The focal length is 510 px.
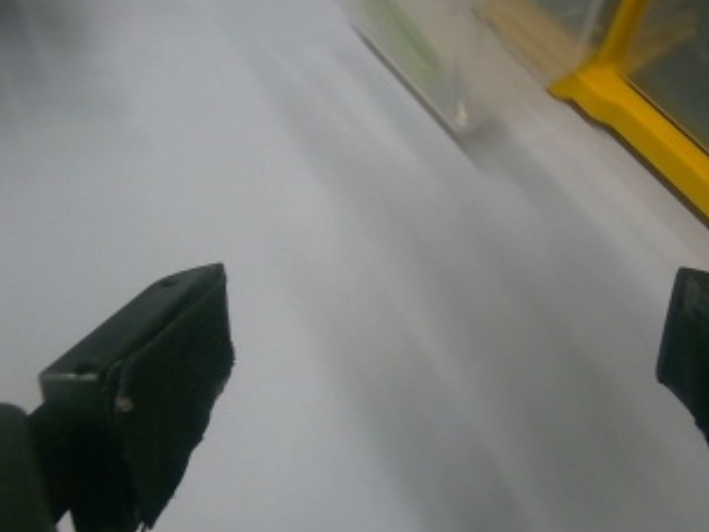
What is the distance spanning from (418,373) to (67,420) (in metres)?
0.154

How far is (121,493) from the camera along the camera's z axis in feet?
0.221

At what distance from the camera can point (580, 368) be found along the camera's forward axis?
0.197m

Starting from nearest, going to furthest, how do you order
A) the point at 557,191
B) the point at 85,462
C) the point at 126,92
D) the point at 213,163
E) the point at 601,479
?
the point at 85,462
the point at 601,479
the point at 557,191
the point at 213,163
the point at 126,92

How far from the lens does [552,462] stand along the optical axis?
0.184 m

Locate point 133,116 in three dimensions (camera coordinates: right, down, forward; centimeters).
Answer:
(-11.7, -8.0, 28.0)

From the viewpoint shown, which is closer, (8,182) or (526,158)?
(526,158)

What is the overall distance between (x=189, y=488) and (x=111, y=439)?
148mm

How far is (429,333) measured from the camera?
0.689 ft

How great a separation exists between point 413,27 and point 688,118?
0.405 ft

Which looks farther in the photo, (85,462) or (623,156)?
(623,156)

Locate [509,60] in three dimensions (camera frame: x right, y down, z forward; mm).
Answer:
(84, -112, 270)

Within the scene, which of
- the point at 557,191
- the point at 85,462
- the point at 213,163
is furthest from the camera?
the point at 213,163

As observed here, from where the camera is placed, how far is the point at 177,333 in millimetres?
77

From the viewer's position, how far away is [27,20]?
1.061 ft

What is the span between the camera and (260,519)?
0.188m

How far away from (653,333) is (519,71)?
0.151m

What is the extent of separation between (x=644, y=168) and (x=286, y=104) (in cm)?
18.2

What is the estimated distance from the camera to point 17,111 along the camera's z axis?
0.954 ft

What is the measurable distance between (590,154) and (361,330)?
0.458 ft

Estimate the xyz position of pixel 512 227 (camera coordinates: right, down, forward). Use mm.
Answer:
(72, -18, 227)

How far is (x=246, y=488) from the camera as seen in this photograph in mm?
193

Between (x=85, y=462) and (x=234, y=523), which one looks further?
(x=234, y=523)
